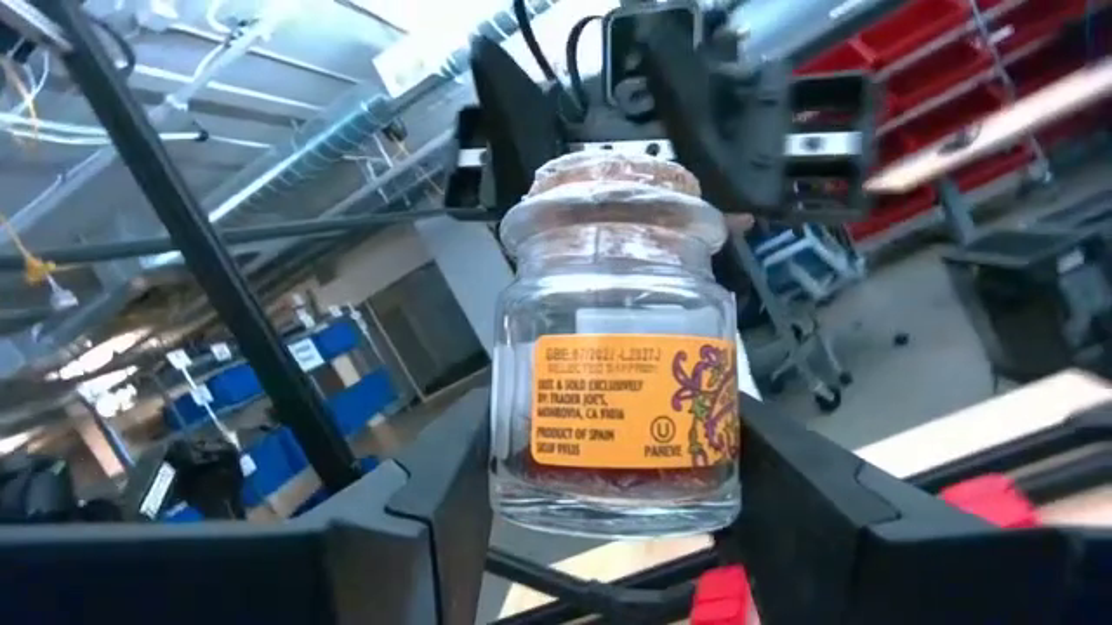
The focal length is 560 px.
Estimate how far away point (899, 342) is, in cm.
278.8
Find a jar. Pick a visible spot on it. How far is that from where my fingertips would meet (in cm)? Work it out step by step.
Where the fingertips would meet: pixel (612, 408), depth ≈ 10.9 cm
Jar: pixel (615, 431), depth ≈ 7.9 cm
Forward = object depth − fingertip depth = 7.9 − 10.9 = -3.0 cm
Right of the fingertips ≈ -0.2 cm
Down from the fingertips ≈ -0.2 cm
Total distance = √(forward² + right² + down²) = √((-3.0)² + (-0.2)² + (-0.2)²) = 3.0 cm
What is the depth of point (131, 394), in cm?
364.0
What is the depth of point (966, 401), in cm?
205.8
